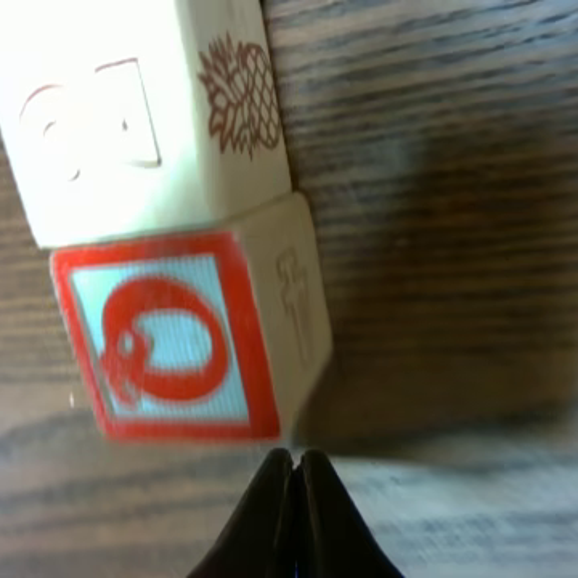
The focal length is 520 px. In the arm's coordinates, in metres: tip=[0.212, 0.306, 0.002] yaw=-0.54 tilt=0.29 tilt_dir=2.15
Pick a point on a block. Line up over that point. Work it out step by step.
Block: pixel (132, 93)
Going straight down, the gripper lands at: (306, 447)
Gap right in the picture ≈ -0.014 m
Gap up in the picture ≈ 0.065 m
Picture right, in the arm's axes = (cos(yaw), sin(yaw)) = (cos(-0.54), sin(-0.54)) = (0.858, -0.514)
Picture up, in the arm's axes = (-sin(yaw), cos(yaw)) = (0.514, 0.858)
Move = gap right · picture right + gap up · picture up = -0.014 · (0.858, -0.514) + 0.065 · (0.514, 0.858) = (0.021, 0.063) m
New position = tip + move = (0.212, 0.306) + (0.021, 0.063) = (0.233, 0.369) m
Length of the move = √(0.021² + 0.063²) = 0.066 m
Lined up to begin with (within 0.02 m)? 0.066 ≥ 0.02, so no
